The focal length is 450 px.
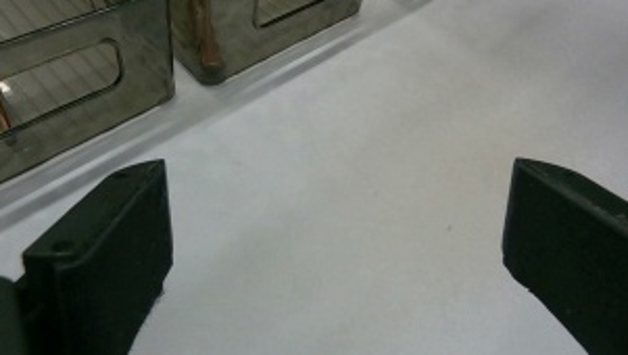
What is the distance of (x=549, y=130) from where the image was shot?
0.311 m

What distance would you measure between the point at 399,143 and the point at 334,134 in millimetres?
41

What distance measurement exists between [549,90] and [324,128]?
0.182m

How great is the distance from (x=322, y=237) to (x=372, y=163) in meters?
0.059

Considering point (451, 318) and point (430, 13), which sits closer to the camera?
point (451, 318)

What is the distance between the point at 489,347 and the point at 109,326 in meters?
0.193

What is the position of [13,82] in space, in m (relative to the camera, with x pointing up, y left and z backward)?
(0.055, 0.173, -0.252)

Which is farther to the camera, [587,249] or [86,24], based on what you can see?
[86,24]

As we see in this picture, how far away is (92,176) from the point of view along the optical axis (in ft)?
0.755

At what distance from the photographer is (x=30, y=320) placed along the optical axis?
6.4cm

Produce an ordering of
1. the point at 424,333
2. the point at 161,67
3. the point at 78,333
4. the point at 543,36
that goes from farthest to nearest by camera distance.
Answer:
the point at 543,36 → the point at 161,67 → the point at 424,333 → the point at 78,333

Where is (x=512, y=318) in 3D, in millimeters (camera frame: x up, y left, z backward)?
(-69, -97, -228)

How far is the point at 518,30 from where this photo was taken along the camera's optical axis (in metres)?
0.375

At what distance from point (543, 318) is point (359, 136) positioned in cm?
13.6

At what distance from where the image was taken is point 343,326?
0.211 m

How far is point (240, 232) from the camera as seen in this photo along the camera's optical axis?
227 mm

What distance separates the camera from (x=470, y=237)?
0.250 metres

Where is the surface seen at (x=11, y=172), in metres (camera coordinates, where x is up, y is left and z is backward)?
(0.003, 0.147, -0.214)

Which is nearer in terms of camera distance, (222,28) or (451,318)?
(451,318)

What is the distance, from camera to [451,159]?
0.918 ft

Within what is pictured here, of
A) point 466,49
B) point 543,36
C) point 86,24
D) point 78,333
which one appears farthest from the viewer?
point 543,36

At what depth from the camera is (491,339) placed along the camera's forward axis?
220 mm

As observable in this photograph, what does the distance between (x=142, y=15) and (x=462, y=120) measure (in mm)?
206
